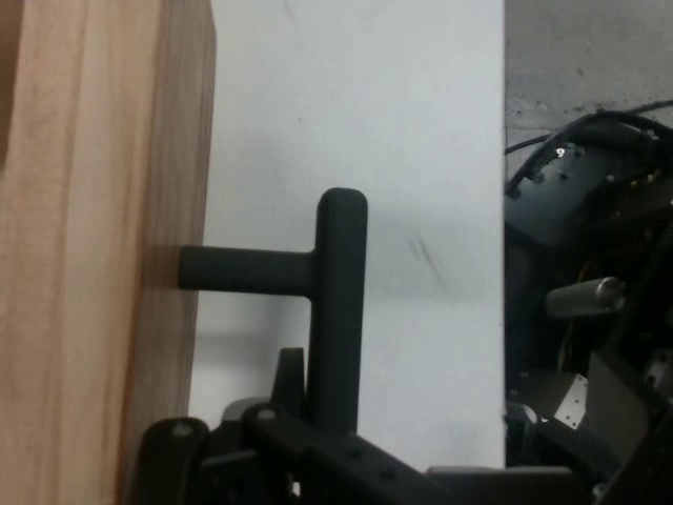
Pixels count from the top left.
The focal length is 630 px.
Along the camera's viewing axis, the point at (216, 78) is 27.1 centimetres out.
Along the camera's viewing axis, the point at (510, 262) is 70.6 centimetres out.
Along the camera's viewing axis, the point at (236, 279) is 16.7 centimetres out.
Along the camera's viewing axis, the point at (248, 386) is 25.9 centimetres out.
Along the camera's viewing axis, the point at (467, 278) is 27.2 centimetres out.
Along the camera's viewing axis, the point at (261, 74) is 27.4 centimetres out.
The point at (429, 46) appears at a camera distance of 28.2 centimetres.
